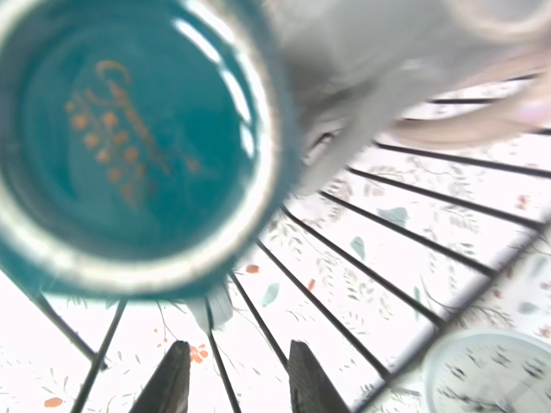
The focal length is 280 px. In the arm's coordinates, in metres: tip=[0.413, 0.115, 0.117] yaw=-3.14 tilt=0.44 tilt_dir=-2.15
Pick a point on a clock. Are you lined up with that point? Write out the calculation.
Clock: at (506, 404)
Going straight down, the gripper lands at: (199, 262)
Offset right in the picture: about 0.205 m
Offset up in the picture: about -0.093 m
Picture right, in the arm's axes = (cos(yaw), sin(yaw)) = (cos(-3.14), sin(-3.14)) = (-1.000, -0.002)
Picture up, in the arm's axes = (-sin(yaw), cos(yaw)) = (0.002, -1.000)
Move = offset right * picture right + offset up * picture up = 0.205 * (-1.000, -0.002) + (-0.093) * (0.002, -1.000) = (-0.205, 0.093) m
New position = tip + move = (0.413, 0.115) + (-0.205, 0.093) = (0.208, 0.208) m
Length of the move = sqrt((-0.205)^2 + 0.093^2) = 0.225 m
Lined up (within 0.02 m)? 0.225 >= 0.02, so no
